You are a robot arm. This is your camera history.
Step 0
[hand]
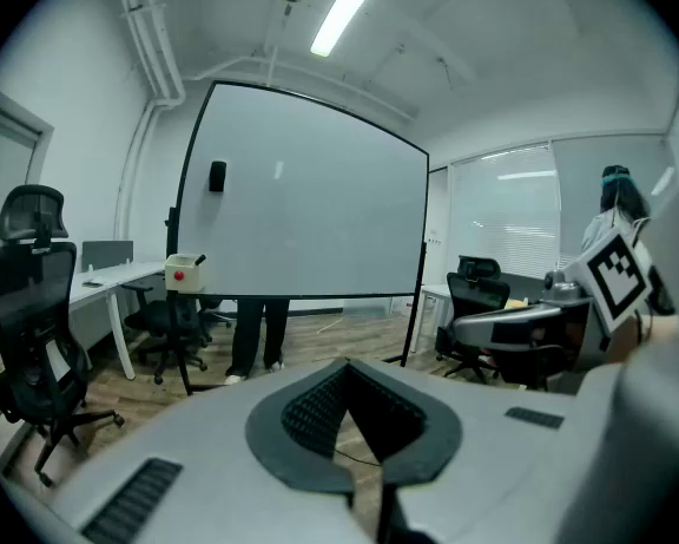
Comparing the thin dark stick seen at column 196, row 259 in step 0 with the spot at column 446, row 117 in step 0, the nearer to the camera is the thin dark stick seen at column 196, row 259 in step 0.
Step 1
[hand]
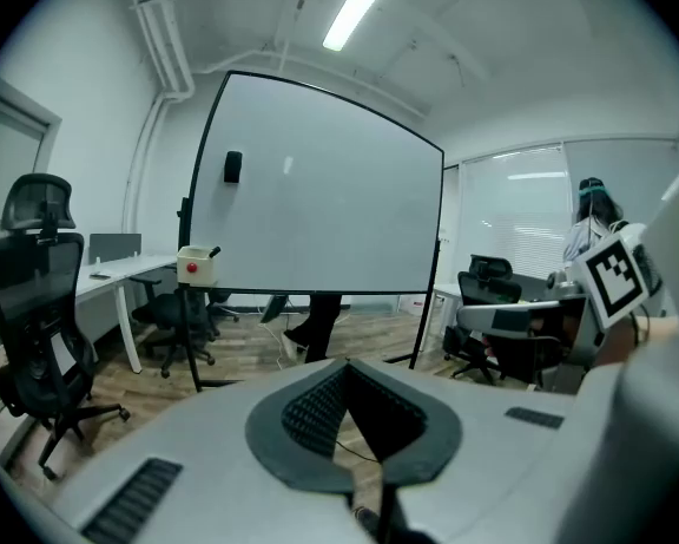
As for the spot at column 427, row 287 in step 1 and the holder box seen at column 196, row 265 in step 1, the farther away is the spot at column 427, row 287 in step 1.
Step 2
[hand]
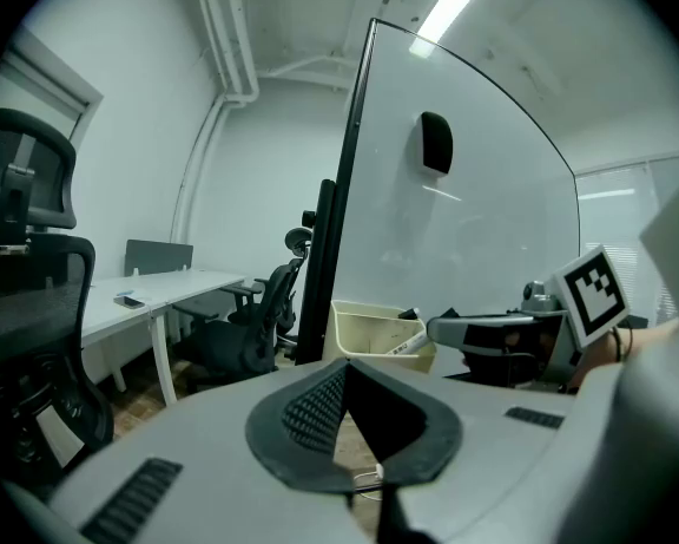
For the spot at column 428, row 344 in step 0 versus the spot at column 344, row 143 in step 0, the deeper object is the spot at column 428, row 344 in step 0.
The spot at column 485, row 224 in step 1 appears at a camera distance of 182 centimeters.
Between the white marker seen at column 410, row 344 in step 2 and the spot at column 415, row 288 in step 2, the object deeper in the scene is the spot at column 415, row 288 in step 2.
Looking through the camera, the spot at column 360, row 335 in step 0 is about 219 centimeters away.
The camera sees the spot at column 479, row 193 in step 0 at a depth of 181 centimeters.
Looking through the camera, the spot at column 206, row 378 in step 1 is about 107 centimeters away.
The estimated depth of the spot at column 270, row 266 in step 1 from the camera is 65 centimeters.
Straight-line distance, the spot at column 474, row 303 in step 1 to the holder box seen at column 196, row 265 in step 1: 171 centimeters.
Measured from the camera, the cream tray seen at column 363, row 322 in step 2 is 21 centimeters away.
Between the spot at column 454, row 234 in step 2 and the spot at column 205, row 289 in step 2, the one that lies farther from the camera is the spot at column 205, row 289 in step 2.
